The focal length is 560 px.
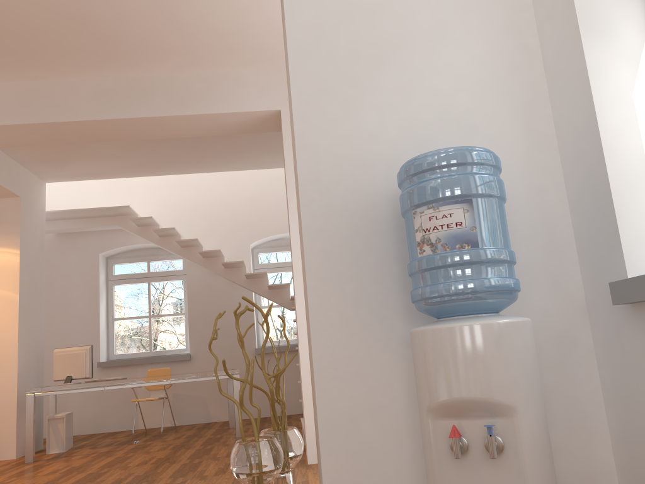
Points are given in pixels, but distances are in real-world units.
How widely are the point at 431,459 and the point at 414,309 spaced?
594 mm

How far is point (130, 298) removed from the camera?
34.4 ft

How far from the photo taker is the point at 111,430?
805 centimetres

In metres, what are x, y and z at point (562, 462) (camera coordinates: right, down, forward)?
(0.92, 0.84, 2.13)

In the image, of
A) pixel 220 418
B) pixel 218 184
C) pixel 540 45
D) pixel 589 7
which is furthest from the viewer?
pixel 218 184

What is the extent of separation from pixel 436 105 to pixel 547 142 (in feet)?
1.63

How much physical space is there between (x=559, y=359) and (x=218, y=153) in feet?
18.0

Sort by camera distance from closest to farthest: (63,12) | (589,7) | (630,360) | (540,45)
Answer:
(630,360), (589,7), (540,45), (63,12)

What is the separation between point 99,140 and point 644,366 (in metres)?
4.86

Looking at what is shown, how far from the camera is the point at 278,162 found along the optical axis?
7.49 m

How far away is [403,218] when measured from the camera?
228 cm

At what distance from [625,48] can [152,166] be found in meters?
6.09

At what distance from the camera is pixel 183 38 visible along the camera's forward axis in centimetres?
446

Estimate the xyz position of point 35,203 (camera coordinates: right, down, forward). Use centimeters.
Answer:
(-365, -49, 711)

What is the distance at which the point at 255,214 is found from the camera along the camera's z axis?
28.9 feet

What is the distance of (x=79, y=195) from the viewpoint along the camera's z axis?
8.70 meters

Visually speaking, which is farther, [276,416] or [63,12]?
[63,12]

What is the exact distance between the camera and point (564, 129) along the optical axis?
2330 millimetres

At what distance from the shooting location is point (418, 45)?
245cm

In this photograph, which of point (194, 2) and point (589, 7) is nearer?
point (589, 7)

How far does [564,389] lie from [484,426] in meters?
0.62

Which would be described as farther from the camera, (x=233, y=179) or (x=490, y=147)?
(x=233, y=179)

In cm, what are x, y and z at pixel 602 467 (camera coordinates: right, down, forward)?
(107, 86, 213)
